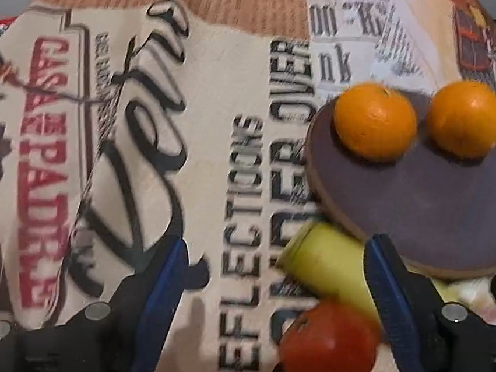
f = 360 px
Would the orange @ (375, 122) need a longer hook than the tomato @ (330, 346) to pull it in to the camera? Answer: yes
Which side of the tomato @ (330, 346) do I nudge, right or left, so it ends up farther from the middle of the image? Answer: left
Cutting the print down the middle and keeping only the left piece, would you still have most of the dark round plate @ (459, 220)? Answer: no
